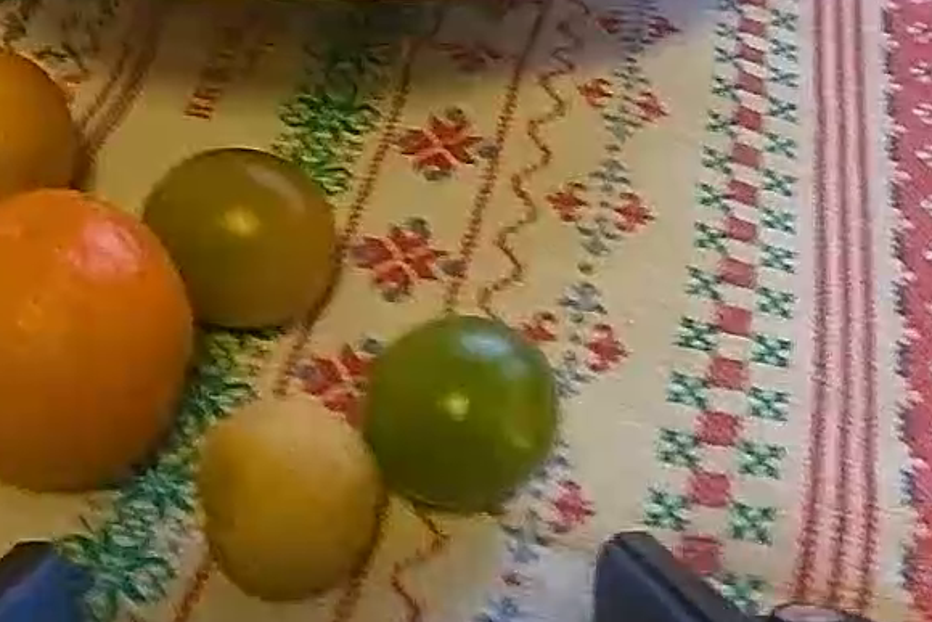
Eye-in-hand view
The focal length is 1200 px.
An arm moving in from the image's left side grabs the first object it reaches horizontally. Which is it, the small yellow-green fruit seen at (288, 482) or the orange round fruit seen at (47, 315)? the orange round fruit
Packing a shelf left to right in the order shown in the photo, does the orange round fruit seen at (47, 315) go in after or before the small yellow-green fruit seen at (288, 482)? before
